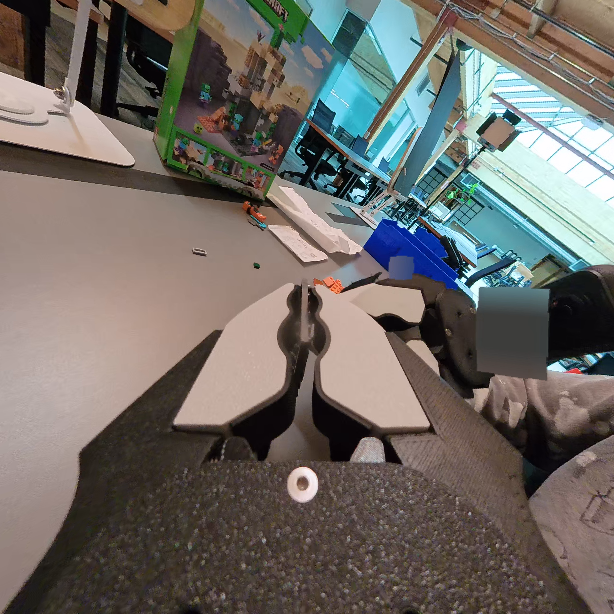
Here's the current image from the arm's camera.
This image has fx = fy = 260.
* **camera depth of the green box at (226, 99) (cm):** 38
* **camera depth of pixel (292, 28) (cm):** 36
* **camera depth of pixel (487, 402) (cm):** 33
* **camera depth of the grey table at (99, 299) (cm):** 20
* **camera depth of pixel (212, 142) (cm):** 41
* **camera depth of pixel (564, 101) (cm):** 360
